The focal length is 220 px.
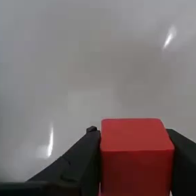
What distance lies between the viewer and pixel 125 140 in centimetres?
8.6

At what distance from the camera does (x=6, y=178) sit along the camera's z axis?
0.274 metres

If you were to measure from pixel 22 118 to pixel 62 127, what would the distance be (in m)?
0.047

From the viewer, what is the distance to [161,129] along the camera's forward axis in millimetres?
93

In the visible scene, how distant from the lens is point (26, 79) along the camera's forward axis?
24.1cm

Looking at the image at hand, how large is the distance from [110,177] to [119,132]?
0.060 feet

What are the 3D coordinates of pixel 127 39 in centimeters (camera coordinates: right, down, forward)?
(3.1, -5.9, 22.3)

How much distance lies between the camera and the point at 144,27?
0.218 m

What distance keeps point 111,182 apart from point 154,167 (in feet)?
0.057

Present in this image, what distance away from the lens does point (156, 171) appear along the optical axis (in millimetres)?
82

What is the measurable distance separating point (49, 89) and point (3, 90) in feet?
0.164

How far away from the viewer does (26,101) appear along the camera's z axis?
0.810ft

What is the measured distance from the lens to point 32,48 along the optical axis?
9.13 inches

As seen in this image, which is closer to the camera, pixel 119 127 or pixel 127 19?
pixel 119 127

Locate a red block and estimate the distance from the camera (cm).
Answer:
[136,165], 8.1 cm

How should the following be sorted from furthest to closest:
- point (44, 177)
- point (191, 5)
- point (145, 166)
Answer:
1. point (191, 5)
2. point (145, 166)
3. point (44, 177)

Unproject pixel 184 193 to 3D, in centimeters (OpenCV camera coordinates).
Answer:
(3.1, 3.5, 7.7)
